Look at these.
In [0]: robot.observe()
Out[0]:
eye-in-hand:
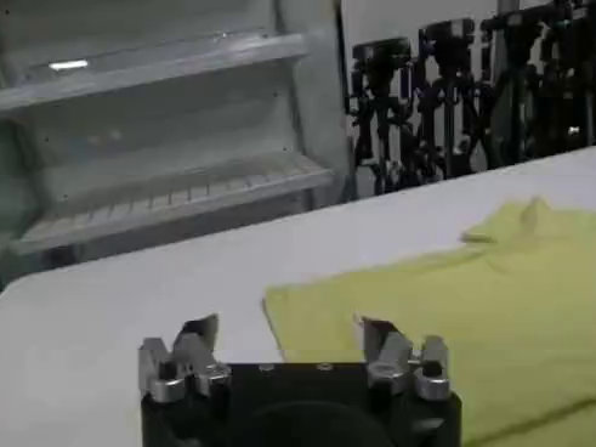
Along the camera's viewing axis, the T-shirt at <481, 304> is 40.6 centimeters out.
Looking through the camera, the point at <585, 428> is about 27.2 centimeters away.
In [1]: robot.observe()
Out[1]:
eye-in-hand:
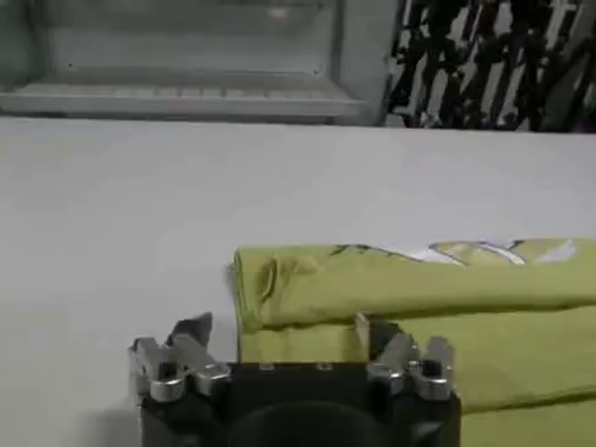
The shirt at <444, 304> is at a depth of 26.0 centimeters.
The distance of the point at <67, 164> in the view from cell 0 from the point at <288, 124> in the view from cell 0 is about 77.9 centimeters.
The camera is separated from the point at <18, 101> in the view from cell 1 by 90.4 centimeters.
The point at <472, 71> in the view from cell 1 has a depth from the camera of 122.0 centimeters.
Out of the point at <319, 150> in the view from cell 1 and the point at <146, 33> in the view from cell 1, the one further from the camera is the point at <146, 33> in the view from cell 1.
